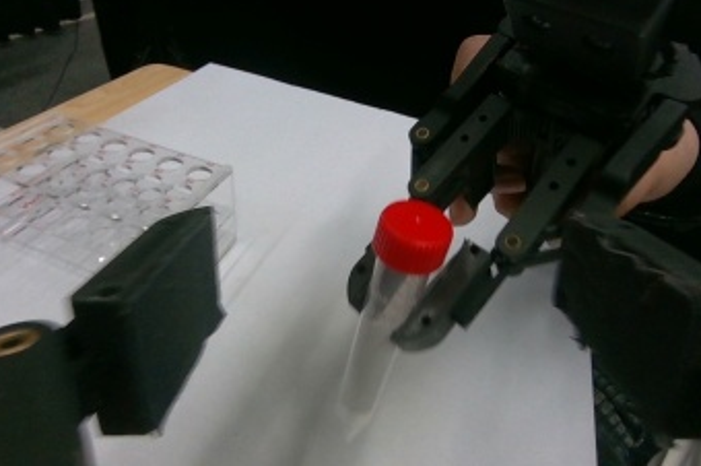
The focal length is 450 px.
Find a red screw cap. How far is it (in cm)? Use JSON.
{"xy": [415, 227], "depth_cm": 11.9}
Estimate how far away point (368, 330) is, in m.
0.148
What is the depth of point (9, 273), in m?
0.312
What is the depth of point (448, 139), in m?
0.178
